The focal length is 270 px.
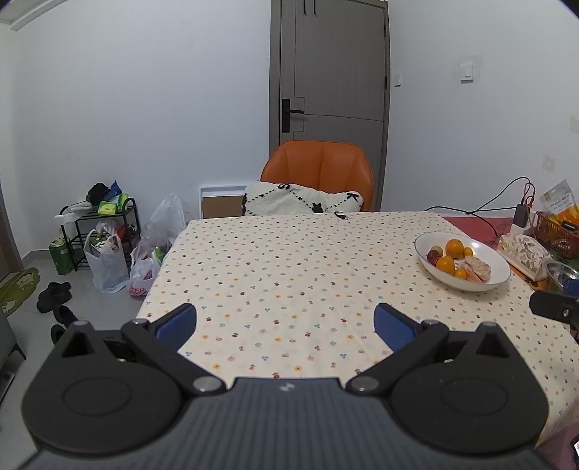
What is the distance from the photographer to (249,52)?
4.894 feet

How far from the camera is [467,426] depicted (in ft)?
0.12

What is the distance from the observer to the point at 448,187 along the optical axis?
127.0 cm

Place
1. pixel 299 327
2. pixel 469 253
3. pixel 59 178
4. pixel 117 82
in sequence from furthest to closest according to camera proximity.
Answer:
pixel 59 178, pixel 117 82, pixel 469 253, pixel 299 327

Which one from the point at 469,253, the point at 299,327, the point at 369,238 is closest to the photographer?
the point at 299,327

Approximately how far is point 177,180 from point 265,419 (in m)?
1.97

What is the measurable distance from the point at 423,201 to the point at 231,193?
127.5 cm

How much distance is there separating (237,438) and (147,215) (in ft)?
6.92

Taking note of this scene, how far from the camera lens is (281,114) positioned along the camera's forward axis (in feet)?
5.61

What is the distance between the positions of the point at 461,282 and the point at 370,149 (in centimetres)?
175.8

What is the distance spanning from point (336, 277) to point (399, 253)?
17.1cm

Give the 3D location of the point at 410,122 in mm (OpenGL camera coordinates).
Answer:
(832, 796, -1540)

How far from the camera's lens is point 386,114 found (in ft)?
5.89

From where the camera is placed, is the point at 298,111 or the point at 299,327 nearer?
the point at 299,327

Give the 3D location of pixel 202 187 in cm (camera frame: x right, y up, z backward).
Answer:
(-60.3, 38.7, -184.9)

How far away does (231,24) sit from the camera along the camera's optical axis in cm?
137.8

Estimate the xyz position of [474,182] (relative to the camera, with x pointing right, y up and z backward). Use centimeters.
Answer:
(92.6, 29.1, -106.2)

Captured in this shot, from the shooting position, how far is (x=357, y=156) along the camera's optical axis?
42.36 inches

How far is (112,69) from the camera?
1341mm

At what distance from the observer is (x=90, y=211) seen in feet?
5.22

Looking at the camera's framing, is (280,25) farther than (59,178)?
No

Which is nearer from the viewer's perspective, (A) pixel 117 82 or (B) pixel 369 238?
(B) pixel 369 238

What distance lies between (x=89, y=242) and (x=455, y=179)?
2.30 meters
